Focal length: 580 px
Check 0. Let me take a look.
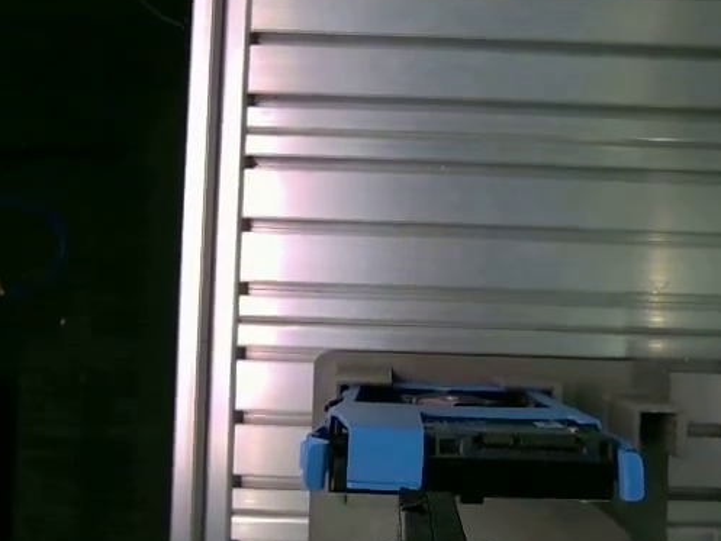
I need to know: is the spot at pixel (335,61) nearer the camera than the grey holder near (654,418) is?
no
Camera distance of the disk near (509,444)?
roughly 198 millimetres
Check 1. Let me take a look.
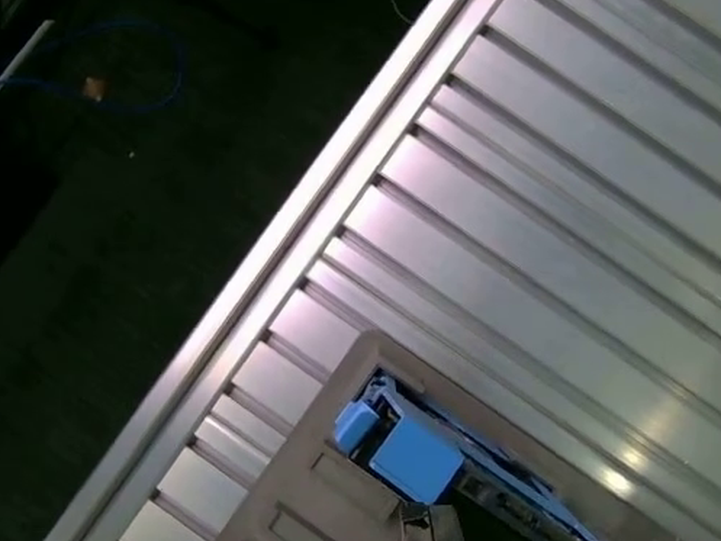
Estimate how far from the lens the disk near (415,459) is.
roughly 193 millimetres
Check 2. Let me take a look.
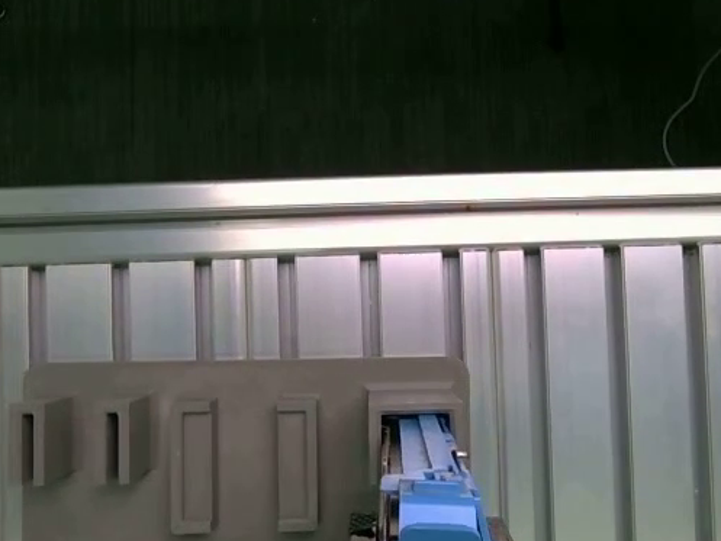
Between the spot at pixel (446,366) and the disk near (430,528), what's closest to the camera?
the disk near (430,528)
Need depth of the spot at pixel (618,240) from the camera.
roughly 276 millimetres
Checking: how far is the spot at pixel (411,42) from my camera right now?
roughly 1128 millimetres
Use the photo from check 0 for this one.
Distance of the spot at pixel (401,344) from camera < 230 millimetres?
no
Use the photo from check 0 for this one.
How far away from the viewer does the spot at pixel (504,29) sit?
roughly 362 millimetres
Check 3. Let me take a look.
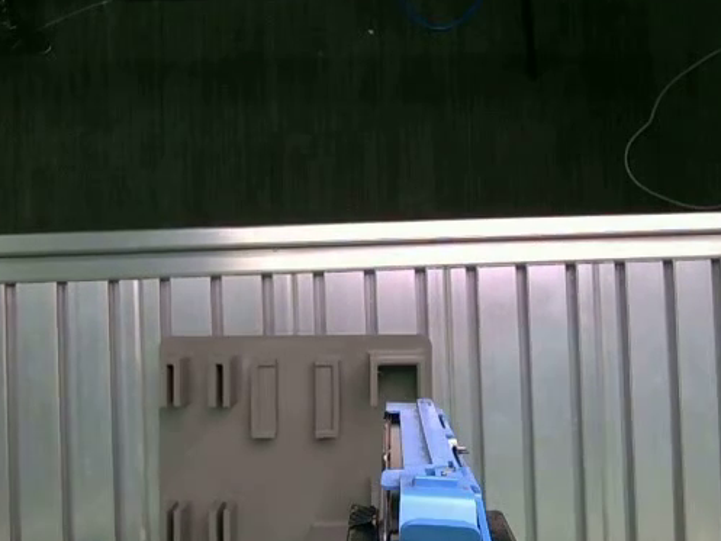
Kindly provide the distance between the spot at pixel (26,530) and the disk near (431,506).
roughly 453 millimetres
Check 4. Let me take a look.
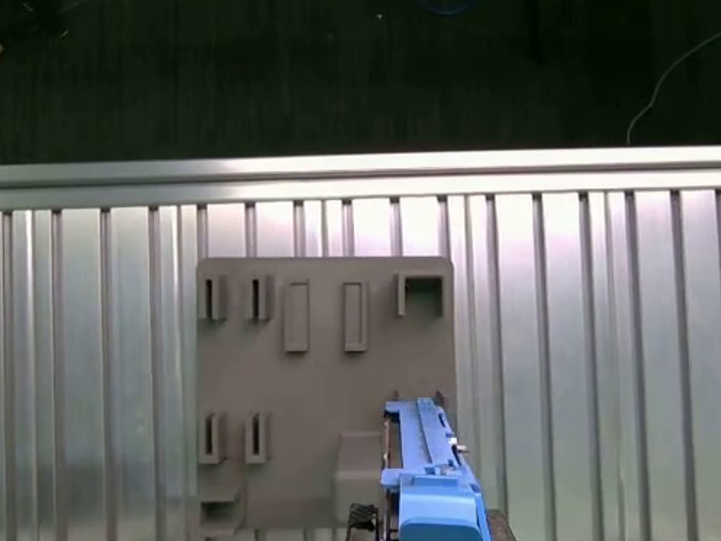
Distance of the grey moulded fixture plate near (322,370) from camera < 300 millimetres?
no
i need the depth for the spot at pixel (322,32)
roughly 1327 millimetres
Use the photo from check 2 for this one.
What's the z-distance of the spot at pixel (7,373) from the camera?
roughly 277 millimetres
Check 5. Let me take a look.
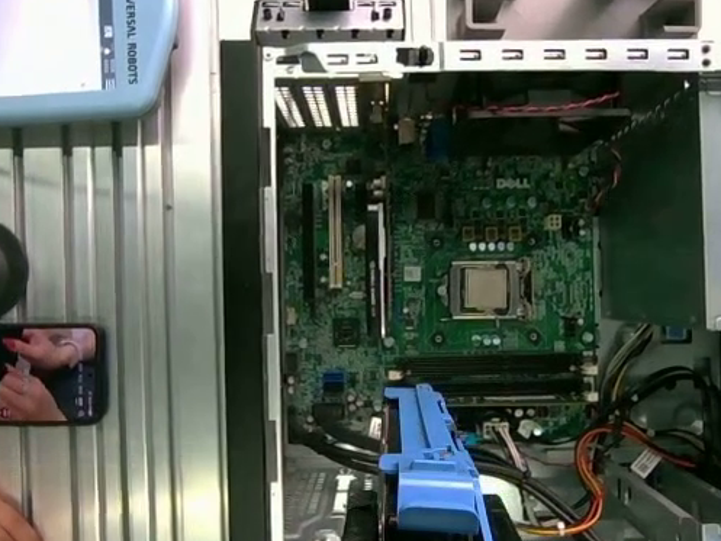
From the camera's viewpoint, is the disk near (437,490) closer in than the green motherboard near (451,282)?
yes
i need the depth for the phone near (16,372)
roughly 456 millimetres
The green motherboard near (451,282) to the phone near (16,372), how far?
roughly 346 millimetres
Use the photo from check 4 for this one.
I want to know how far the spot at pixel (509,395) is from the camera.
roughly 467 millimetres
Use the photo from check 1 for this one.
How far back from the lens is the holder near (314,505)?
roughly 340 millimetres
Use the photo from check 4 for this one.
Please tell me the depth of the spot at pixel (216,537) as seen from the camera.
roughly 463 millimetres
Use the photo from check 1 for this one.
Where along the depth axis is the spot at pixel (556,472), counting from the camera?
roughly 338 millimetres
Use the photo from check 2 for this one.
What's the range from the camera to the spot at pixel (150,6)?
roughly 1141 millimetres
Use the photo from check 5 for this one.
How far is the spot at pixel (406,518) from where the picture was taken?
roughly 117 millimetres
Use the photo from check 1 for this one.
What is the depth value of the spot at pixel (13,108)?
roughly 1225 millimetres
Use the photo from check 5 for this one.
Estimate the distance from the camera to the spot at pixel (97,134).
roughly 475 millimetres
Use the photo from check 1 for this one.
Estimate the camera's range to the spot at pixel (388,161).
roughly 364 millimetres
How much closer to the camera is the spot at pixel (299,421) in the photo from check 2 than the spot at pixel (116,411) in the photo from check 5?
208 millimetres
